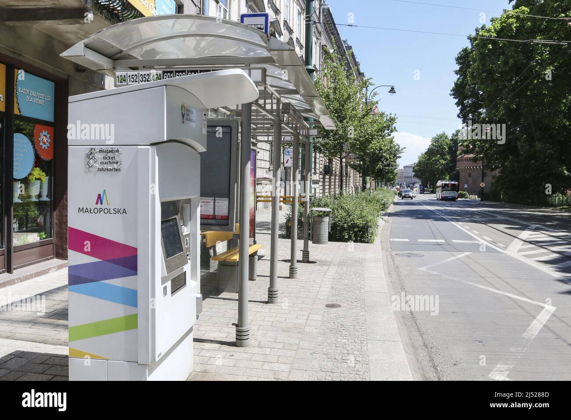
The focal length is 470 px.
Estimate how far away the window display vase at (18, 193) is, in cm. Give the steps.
Edges: (17, 180), (17, 202)
Real span: about 37.9 cm
Apparent span = 202 - 180 = 22 px
Distance = focal length * real span / apparent span = 470 * 37.9 / 22 = 809.7 cm
